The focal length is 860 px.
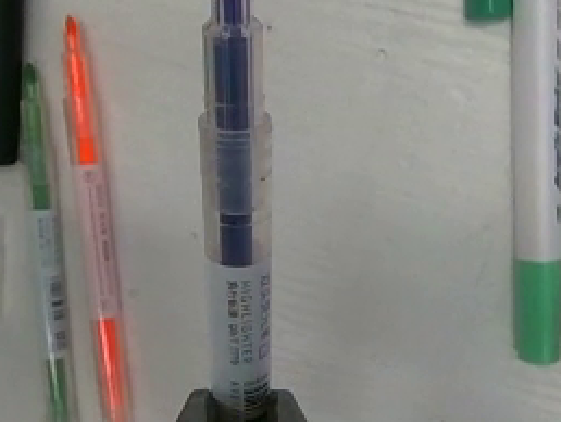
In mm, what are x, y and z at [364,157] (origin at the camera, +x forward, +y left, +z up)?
(256, -24, 15)

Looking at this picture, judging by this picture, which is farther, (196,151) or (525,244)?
(196,151)

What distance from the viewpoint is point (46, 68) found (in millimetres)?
269

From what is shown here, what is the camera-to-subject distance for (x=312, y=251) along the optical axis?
261 millimetres

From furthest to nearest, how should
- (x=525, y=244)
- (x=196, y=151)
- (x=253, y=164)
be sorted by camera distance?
1. (x=196, y=151)
2. (x=525, y=244)
3. (x=253, y=164)

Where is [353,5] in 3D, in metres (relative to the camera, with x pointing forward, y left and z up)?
(0.253, -0.021, 0.058)

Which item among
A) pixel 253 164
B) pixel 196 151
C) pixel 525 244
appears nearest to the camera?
pixel 253 164

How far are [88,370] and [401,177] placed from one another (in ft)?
0.39

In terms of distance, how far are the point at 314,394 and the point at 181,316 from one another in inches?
1.91

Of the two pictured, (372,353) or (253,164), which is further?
(372,353)

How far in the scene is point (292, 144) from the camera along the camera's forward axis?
10.21 inches

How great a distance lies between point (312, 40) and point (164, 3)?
0.151 feet

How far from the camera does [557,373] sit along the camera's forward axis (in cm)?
25.3

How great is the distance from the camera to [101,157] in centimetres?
26.8

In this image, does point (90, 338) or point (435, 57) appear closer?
point (435, 57)

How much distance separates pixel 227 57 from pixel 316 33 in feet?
0.47

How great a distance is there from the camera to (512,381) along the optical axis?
0.26m

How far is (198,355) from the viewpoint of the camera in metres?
0.27

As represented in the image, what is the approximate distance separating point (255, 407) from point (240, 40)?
60mm

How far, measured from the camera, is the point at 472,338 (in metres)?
0.26

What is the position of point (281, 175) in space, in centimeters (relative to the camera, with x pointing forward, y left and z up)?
(26.1, 0.0, 1.0)

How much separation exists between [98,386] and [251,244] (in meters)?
0.17

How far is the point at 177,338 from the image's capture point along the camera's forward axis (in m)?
0.27
